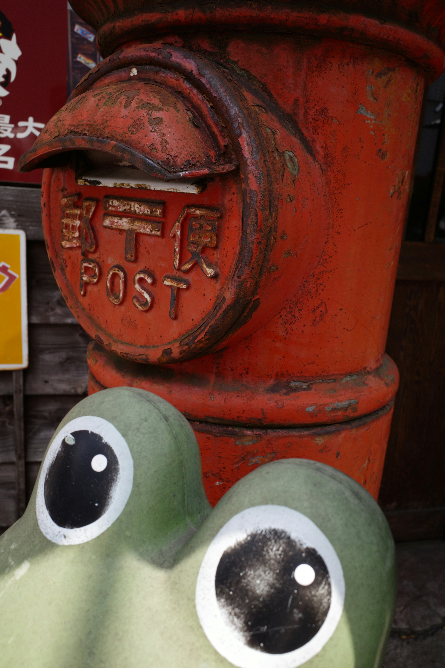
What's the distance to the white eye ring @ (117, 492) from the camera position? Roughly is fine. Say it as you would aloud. Five hundred seventy-four millimetres
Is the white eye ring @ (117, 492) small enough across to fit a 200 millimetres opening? Yep
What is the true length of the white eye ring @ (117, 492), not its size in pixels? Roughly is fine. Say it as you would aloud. One hundred fourteen millimetres
